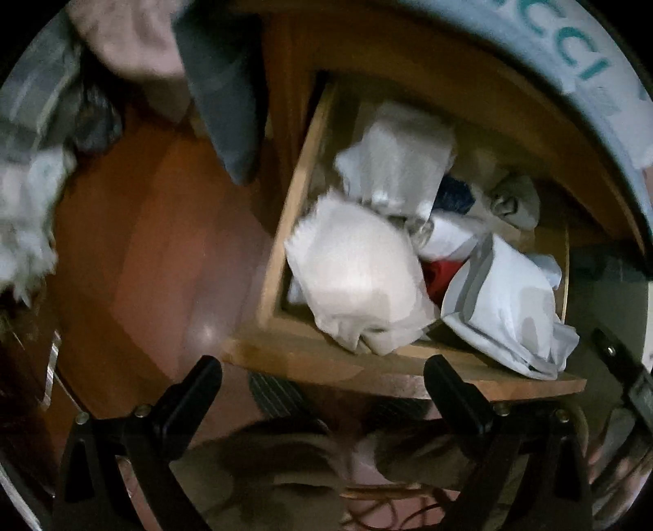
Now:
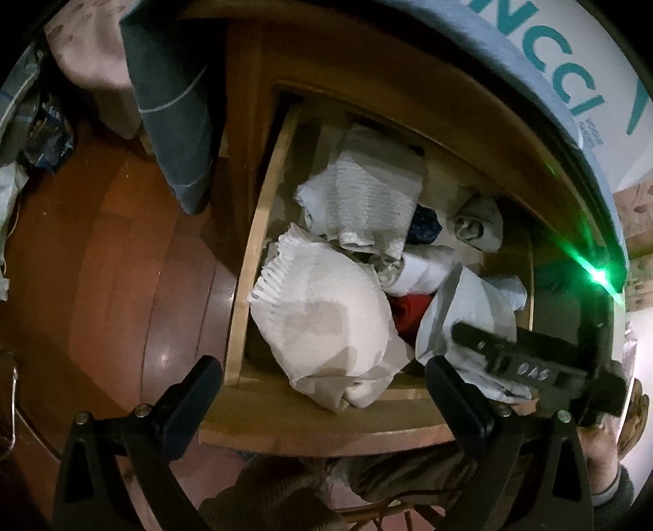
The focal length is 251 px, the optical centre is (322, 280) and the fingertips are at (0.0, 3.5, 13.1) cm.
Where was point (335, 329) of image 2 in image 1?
[363, 278]
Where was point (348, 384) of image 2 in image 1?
[368, 327]
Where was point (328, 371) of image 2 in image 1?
[354, 314]
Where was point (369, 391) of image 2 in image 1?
[390, 340]
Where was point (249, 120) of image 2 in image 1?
[288, 97]
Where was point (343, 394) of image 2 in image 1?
[361, 334]
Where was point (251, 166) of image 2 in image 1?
[293, 139]
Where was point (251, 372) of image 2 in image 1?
[281, 313]
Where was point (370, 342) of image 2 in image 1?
[397, 294]
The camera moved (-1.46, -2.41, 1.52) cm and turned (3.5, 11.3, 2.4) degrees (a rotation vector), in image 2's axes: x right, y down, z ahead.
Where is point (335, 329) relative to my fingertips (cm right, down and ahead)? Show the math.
In image 1: (363, 278)
Lens distortion: small
Corrected for the turn = (363, 278) rotated by (-3.5, -11.3, -2.4) degrees = (313, 293)
Shift in y = 293 - 329 = -36 px
Pixels from centre = 293 - 280 = 13 px
Depth = (focal length * move down - pixels from centre * move ahead) / shift = (251 * (-2.41) - 13 * 1.52) / (-36) = (-604.91 - 19.76) / (-36) = -624.67 / (-36) = 17.4 cm
Right of the camera = (x - centre x) * depth / focal length = (335 - 322) * 17.4 / 251 = 0.9 cm
Down from the camera = (y - centre y) * depth / focal length = (329 - 280) * 17.4 / 251 = 3.4 cm
Offset = (right, down, depth) - fingertips = (0.9, 3.4, 17.4) - (0.0, 3.5, 13.1) = (0.9, -0.1, 4.3) cm
Between the fingers? no
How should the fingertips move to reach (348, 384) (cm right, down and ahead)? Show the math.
In image 1: (368, 327)
Lens distortion: too large to triangulate
Depth ~ 15.1 cm
Right of the camera ~ 1.7 cm
Down from the camera ~ 6.7 cm
Offset = (right, down, depth) - fingertips = (1.7, 6.7, 15.1) - (0.0, 3.5, 13.1) = (1.7, 3.2, 2.0) cm
Between the fingers? no
